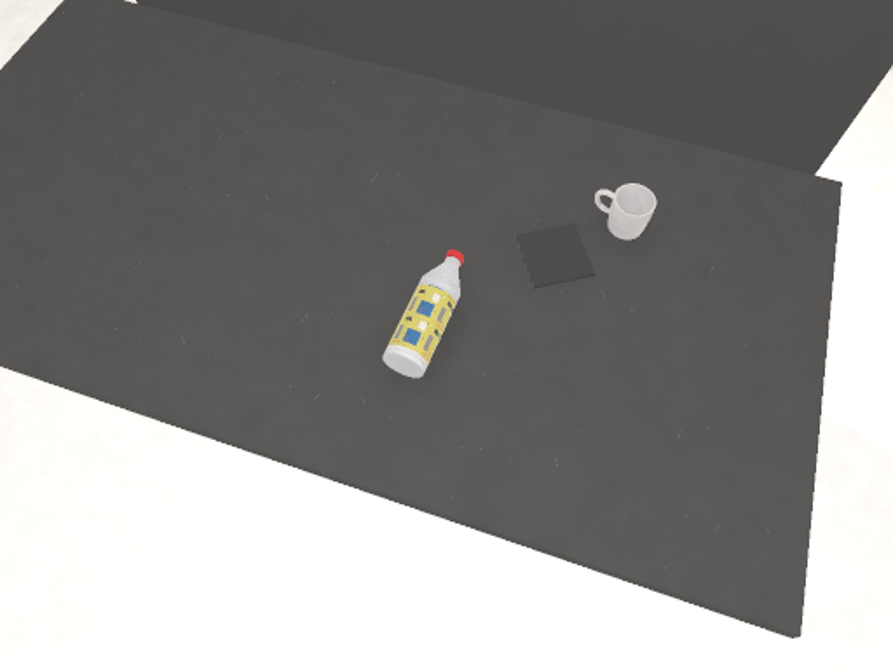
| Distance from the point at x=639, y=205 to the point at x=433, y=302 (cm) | 43 centimetres |
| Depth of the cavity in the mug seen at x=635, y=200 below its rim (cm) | 7 centimetres |
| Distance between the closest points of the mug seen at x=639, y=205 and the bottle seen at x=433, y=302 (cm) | 26 centimetres |
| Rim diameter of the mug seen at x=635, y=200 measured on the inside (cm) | 6 centimetres |
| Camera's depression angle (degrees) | 62° |
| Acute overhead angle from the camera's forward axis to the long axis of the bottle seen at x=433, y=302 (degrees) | 20° |
